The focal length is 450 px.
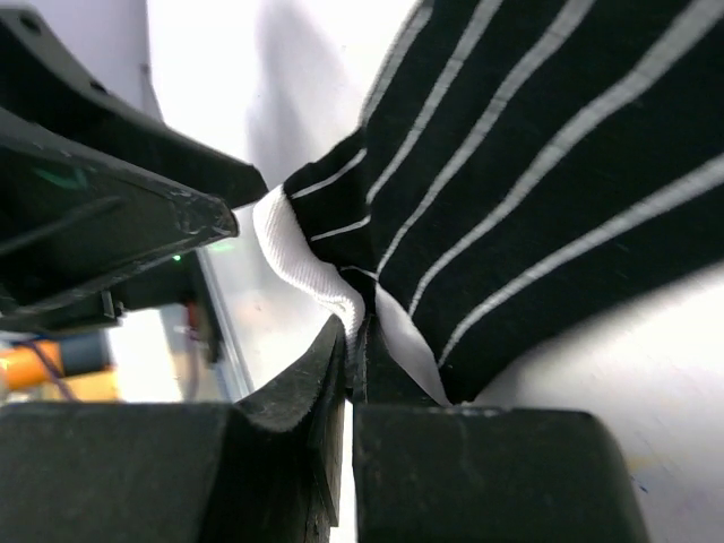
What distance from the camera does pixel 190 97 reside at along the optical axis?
1.170 feet

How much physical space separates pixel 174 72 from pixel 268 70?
0.820 feet

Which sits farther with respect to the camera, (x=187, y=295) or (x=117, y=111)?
(x=187, y=295)

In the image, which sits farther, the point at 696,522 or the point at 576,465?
the point at 696,522

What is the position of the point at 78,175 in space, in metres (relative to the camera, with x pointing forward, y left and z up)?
(0.147, 0.098, 0.031)

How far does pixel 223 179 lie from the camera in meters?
0.178

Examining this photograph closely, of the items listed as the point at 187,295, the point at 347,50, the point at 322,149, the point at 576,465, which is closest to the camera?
the point at 576,465

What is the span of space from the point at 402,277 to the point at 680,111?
2.97 inches

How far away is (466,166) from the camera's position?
10.3 centimetres

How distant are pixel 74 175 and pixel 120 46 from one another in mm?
492

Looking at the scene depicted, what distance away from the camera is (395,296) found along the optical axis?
13.1 cm

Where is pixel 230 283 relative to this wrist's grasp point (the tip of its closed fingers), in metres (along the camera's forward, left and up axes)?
(0.190, 0.102, 0.008)

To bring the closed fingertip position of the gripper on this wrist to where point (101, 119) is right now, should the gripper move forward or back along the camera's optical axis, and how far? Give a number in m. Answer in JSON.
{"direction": "forward", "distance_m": 0.023}

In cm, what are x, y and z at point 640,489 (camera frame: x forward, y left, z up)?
(8.3, -5.1, -4.1)

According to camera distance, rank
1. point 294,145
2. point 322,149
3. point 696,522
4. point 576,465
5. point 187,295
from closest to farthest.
point 576,465
point 696,522
point 322,149
point 294,145
point 187,295

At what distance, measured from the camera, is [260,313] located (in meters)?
0.280

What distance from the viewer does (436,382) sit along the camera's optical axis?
12.3 centimetres

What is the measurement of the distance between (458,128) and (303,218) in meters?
0.062

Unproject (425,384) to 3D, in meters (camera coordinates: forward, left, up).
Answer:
(0.126, -0.016, -0.033)

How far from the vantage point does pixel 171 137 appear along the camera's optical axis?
0.174 m

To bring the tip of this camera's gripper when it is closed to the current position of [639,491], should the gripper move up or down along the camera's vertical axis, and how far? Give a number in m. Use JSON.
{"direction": "down", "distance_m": 0.023}

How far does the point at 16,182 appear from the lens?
14.9 centimetres

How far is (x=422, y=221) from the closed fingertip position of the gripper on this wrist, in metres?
0.049

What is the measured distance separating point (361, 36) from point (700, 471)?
13.6cm

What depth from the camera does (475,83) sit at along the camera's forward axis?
0.097 meters

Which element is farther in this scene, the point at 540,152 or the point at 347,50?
the point at 347,50
